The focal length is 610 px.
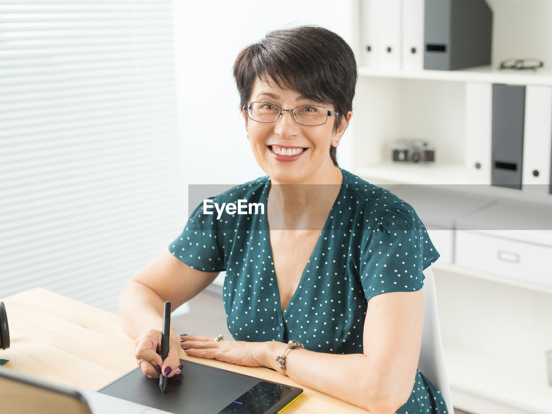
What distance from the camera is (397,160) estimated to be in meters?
2.50

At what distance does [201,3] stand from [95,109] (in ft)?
2.95

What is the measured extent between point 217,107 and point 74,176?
2.96 ft

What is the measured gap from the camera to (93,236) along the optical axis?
9.75ft

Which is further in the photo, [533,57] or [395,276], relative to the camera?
[533,57]

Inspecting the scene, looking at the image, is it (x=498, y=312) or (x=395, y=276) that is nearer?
(x=395, y=276)

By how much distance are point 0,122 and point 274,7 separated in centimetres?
138

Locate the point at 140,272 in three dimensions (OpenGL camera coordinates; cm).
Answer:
(-34, -16, -151)

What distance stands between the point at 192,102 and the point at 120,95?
575 millimetres

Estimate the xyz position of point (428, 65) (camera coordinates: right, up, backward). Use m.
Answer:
(0.54, 0.50, -2.15)

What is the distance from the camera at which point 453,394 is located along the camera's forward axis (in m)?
2.32

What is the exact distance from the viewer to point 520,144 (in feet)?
6.50

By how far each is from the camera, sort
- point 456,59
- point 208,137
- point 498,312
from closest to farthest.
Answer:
point 456,59 < point 498,312 < point 208,137

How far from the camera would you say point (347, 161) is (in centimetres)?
247

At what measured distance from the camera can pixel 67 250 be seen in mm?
2872

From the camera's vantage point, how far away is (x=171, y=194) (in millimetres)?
3339

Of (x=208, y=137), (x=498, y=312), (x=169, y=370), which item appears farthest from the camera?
(x=208, y=137)

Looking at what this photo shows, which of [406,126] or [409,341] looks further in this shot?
[406,126]

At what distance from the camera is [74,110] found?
2.82 m

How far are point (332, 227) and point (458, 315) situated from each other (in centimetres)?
148

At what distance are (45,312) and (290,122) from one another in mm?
724

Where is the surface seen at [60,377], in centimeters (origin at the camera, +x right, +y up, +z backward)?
(-41, -32, -116)

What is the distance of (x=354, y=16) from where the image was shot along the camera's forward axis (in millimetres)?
2267
